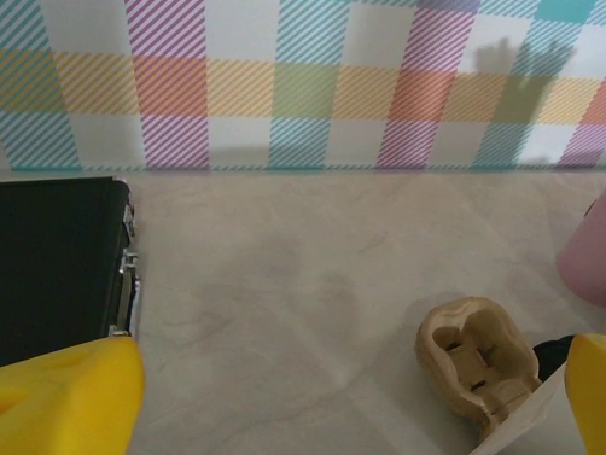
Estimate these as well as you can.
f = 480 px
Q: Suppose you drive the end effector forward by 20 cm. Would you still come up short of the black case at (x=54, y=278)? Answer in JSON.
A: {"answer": true}
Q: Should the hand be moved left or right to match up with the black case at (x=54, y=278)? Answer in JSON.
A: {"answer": "left"}
